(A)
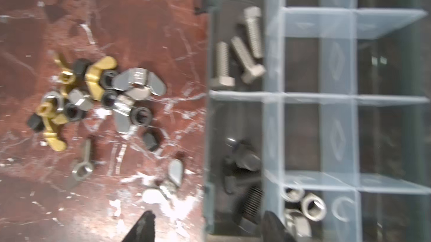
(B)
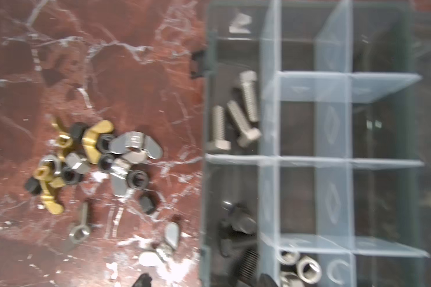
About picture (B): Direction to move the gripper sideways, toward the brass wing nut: left.
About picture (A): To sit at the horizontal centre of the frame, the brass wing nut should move right.
